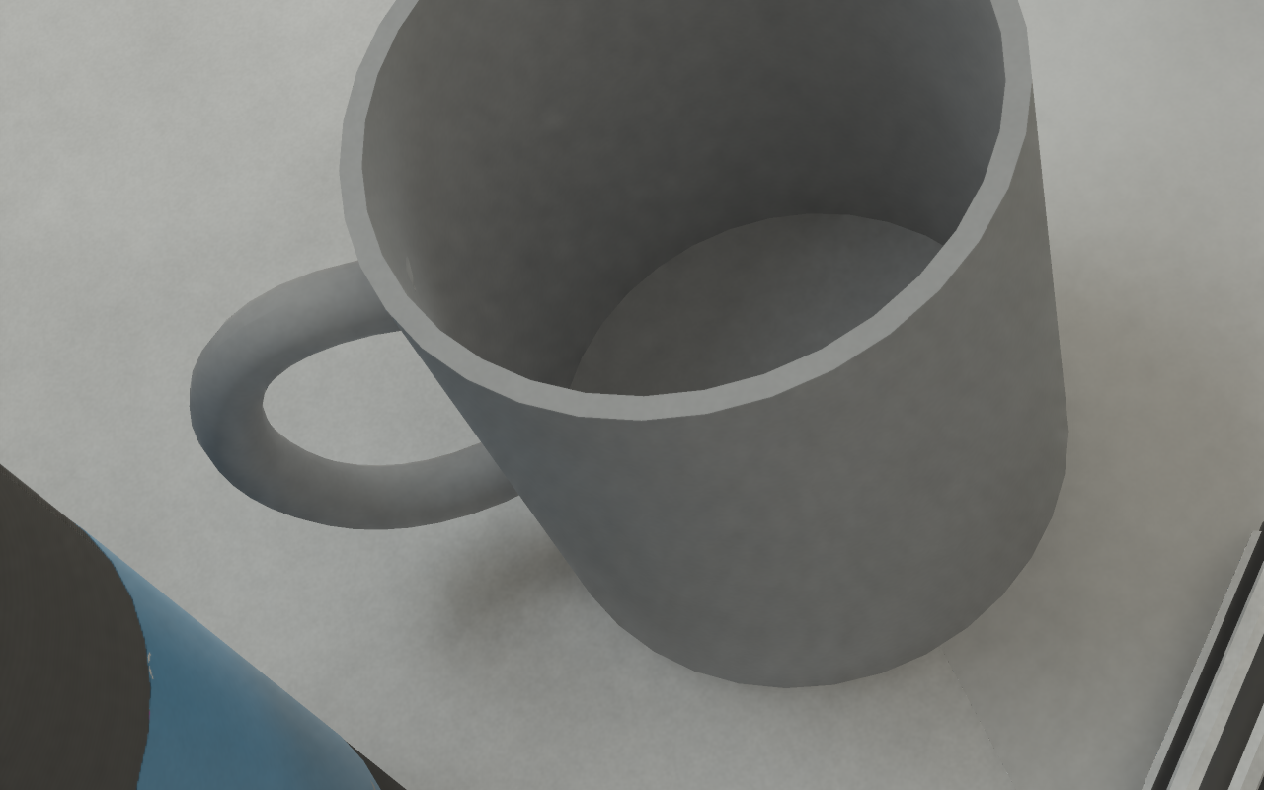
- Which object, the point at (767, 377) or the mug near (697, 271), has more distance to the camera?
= mug near (697, 271)
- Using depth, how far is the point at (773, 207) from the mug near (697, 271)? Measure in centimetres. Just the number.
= 1.7
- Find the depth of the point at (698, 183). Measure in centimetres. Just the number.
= 32.6
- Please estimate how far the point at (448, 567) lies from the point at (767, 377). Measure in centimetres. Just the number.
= 12.1
